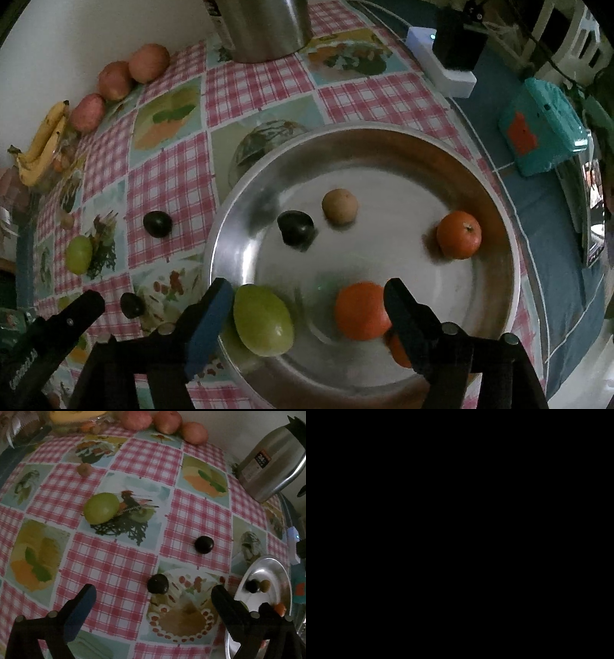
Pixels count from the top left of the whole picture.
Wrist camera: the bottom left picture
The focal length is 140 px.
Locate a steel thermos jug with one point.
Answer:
(278,462)

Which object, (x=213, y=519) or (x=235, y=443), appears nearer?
(x=213, y=519)

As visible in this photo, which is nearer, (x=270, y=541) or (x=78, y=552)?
(x=78, y=552)

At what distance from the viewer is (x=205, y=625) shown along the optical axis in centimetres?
16.3

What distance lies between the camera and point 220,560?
0.664 feet

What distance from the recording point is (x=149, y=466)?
9.40 inches

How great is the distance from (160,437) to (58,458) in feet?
0.810

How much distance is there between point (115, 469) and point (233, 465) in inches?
12.72

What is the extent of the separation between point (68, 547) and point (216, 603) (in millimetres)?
188

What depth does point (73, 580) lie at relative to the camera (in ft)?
0.509

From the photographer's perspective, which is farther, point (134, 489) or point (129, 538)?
point (134, 489)

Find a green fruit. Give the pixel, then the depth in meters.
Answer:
[102, 508], 0.163 meters

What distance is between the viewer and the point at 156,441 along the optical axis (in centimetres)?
27.6

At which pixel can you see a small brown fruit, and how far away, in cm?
[84,469], 19.5 cm

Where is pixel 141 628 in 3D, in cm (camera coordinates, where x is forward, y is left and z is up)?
(15.0, 1.5, -12.0)

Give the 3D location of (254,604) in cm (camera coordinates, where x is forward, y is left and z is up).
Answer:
(18.7, -19.5, -12.8)

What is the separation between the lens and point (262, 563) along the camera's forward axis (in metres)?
0.193

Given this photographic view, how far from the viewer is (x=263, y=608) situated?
0.384 ft

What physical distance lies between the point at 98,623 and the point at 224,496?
0.312m

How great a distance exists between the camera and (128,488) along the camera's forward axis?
0.216 metres

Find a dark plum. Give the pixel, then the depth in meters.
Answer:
(157, 584), 0.156 meters
